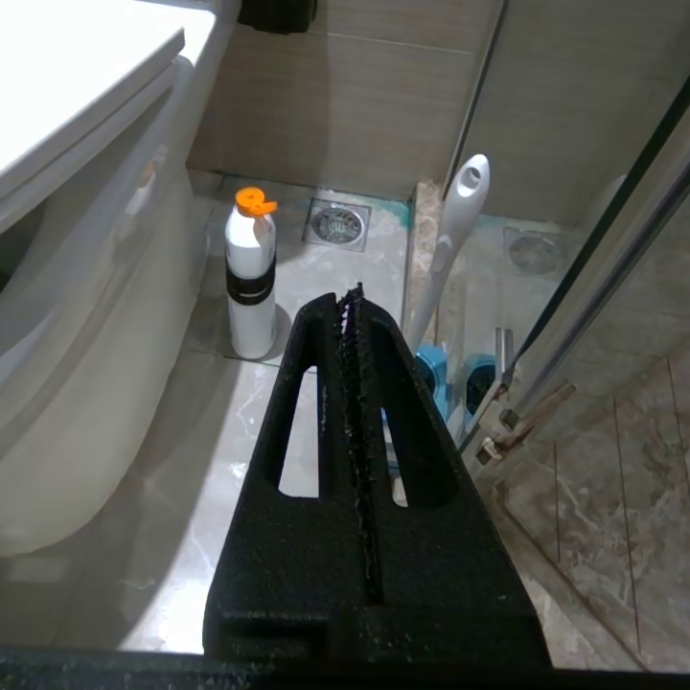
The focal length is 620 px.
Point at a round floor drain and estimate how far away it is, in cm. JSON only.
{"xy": [335, 223], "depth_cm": 94.2}
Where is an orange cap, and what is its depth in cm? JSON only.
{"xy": [254, 207], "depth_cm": 60.3}
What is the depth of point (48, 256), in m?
0.401
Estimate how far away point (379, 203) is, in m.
0.965
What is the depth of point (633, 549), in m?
0.675
